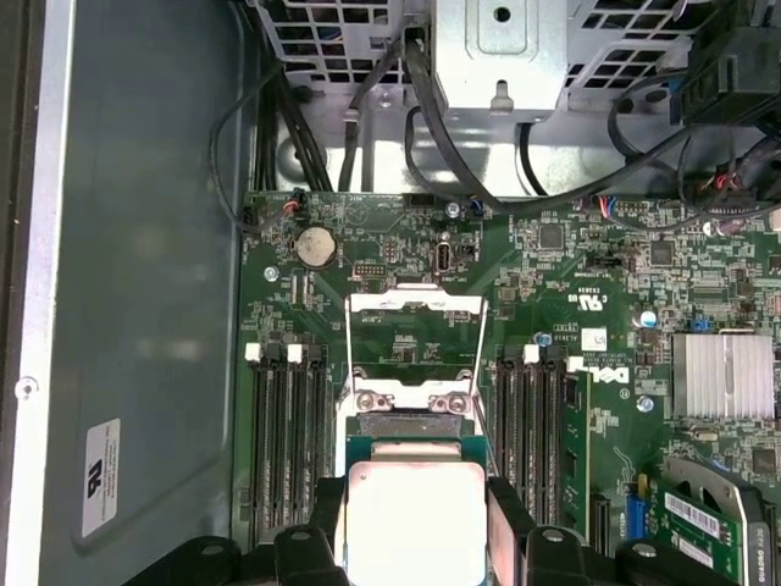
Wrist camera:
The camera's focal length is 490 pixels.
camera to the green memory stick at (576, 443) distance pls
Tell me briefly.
Estimated at 225 millimetres.
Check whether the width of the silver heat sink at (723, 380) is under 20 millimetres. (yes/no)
no
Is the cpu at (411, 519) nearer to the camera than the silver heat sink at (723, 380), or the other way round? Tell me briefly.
The closer one is the cpu.
